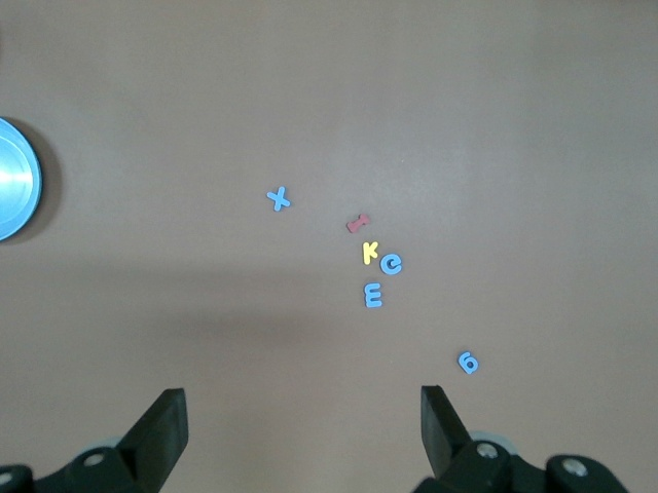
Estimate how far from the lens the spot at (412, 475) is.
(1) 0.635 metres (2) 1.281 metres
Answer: 1
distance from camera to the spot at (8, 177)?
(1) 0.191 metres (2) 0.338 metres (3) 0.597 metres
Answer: 3
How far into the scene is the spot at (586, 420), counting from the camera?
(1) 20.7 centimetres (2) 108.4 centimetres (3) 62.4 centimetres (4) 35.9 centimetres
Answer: 3
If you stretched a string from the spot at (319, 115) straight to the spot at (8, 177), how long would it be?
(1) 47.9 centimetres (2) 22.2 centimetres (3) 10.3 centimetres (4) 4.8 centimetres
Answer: 1
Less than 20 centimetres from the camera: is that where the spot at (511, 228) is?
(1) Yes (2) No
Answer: 2
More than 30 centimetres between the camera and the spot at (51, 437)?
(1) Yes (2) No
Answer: 1
